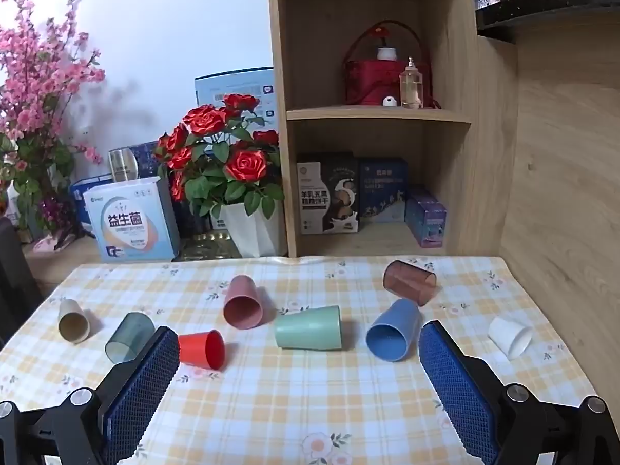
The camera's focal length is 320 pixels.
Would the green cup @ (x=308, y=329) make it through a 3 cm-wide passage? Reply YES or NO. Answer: NO
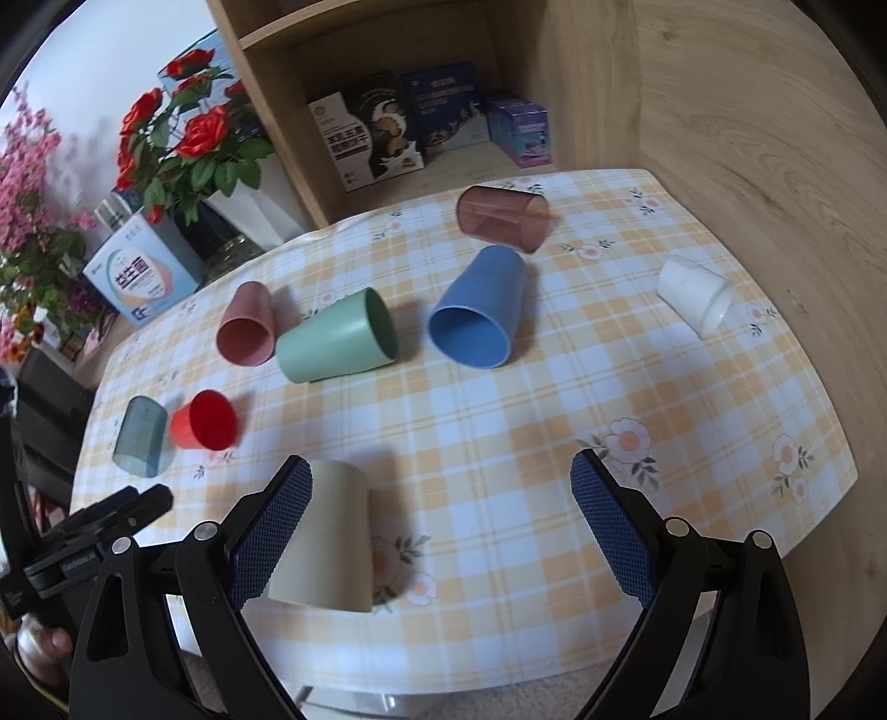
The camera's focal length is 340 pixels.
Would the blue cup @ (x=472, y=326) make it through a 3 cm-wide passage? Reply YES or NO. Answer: NO
